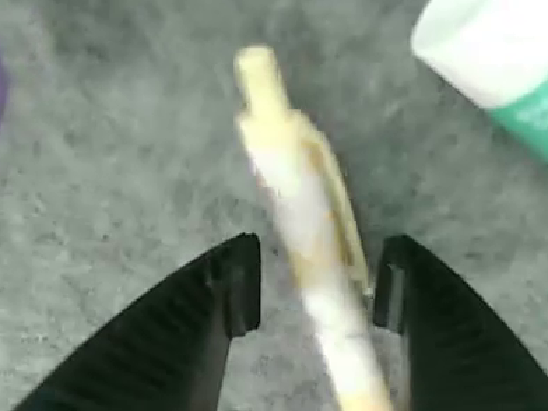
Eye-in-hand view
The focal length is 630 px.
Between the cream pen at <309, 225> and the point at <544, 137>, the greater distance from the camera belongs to the cream pen at <309, 225>.
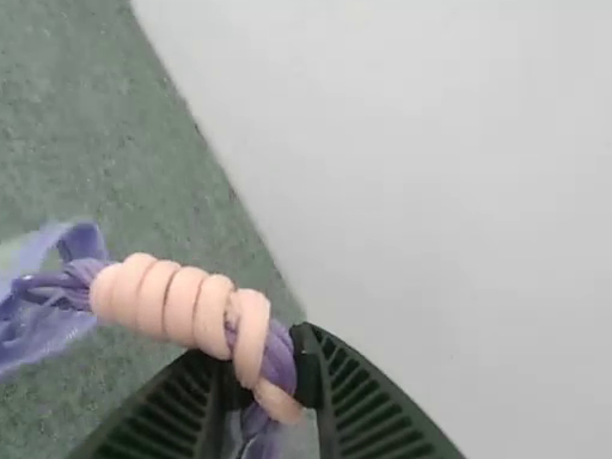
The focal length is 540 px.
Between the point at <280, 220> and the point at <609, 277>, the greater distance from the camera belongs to the point at <280, 220>.
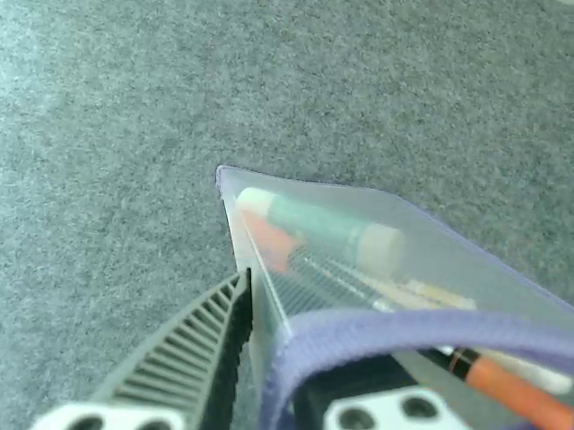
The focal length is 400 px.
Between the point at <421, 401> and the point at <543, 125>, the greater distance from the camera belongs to the point at <543, 125>.
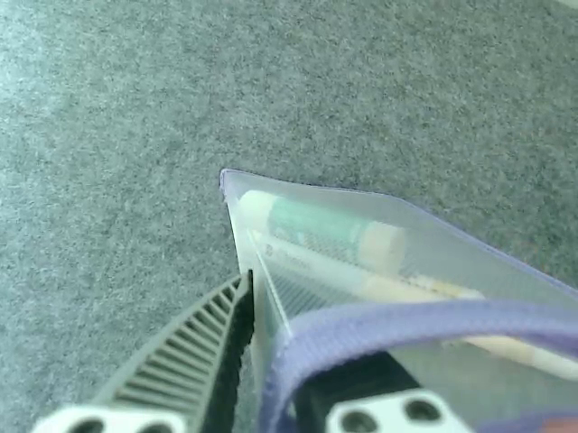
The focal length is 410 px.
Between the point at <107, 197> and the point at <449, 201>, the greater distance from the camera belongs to the point at <449, 201>.
